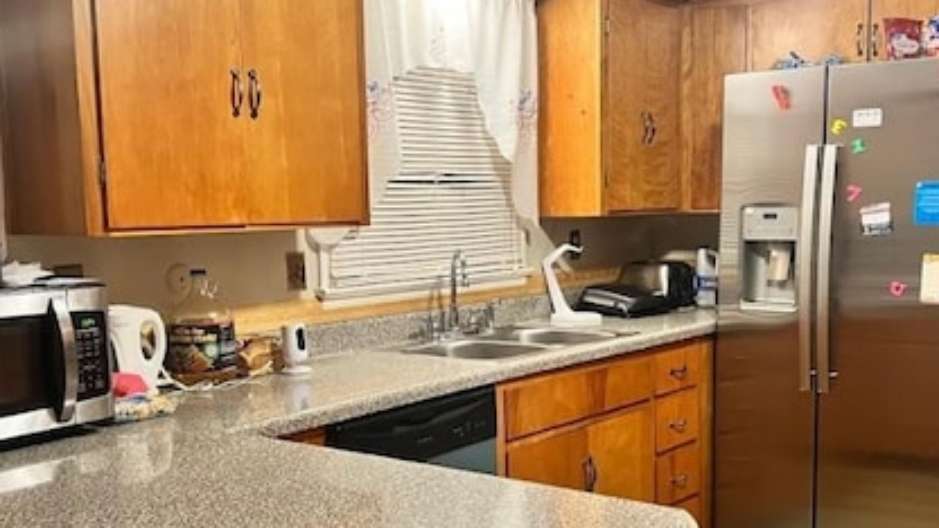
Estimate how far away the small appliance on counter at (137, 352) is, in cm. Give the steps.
Opposite edges: (148, 307), (148, 387)
Physical size ≈ 18.2 cm
Apparent size = 387 − 307 = 80 px
Focal length ≈ 1070 px
Depth = focal length × physical size / apparent size = 1070 × 18.2 / 80 = 243.4 cm
